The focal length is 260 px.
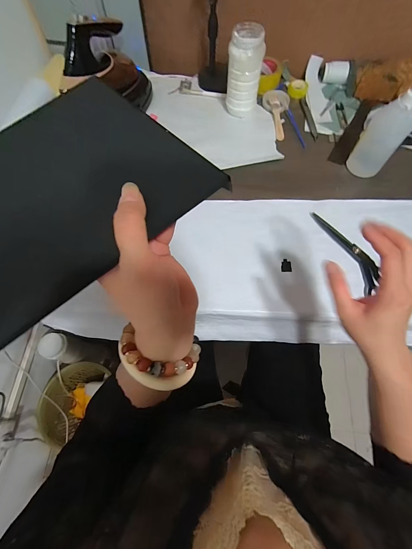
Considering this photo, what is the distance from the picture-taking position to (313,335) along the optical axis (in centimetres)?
51.9

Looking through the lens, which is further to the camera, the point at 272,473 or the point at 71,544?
the point at 272,473

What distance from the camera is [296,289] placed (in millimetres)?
501

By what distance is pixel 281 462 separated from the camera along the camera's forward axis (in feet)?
0.849

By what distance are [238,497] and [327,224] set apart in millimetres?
506

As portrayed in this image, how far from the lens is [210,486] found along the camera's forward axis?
0.719ft

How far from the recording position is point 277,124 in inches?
25.77

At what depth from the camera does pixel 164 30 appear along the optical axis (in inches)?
27.97

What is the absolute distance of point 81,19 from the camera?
20.00 inches

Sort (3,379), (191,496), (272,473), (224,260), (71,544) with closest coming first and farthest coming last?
(71,544), (191,496), (272,473), (224,260), (3,379)

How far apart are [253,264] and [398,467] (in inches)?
13.73

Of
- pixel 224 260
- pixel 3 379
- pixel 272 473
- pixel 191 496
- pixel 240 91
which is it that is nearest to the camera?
pixel 191 496

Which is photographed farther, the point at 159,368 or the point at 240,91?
the point at 240,91

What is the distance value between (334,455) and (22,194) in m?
0.406

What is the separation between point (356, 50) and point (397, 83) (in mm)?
138

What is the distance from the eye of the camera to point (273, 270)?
1.669 feet

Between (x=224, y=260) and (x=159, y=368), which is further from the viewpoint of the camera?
(x=224, y=260)

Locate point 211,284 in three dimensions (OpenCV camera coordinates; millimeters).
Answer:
(11, 20, 492)

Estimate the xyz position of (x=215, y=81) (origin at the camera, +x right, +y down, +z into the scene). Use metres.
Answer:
(0.027, -0.562, 0.751)

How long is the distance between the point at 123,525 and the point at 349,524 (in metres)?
0.176

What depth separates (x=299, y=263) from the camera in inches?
20.52

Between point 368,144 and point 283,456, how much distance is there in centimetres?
60.5

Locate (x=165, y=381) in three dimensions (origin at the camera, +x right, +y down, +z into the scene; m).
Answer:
(-0.036, 0.095, 0.229)
